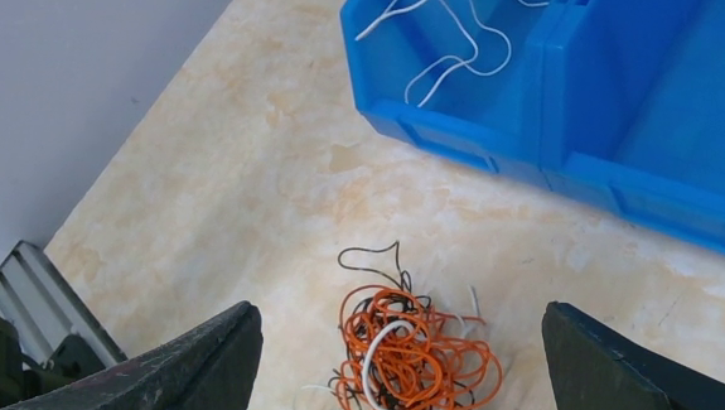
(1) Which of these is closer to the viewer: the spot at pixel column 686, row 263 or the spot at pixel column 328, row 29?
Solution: the spot at pixel column 686, row 263
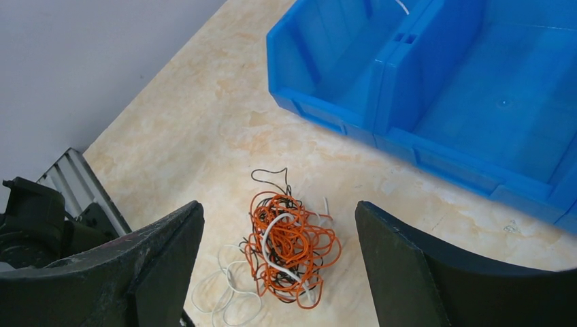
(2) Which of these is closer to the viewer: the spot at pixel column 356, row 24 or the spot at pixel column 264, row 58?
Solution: the spot at pixel column 356, row 24
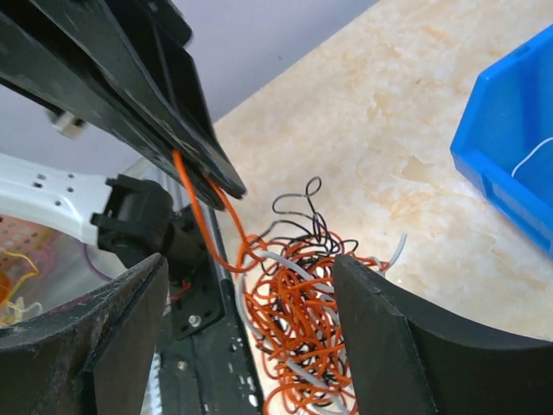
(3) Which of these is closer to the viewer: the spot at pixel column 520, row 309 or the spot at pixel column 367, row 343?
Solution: the spot at pixel column 367, row 343
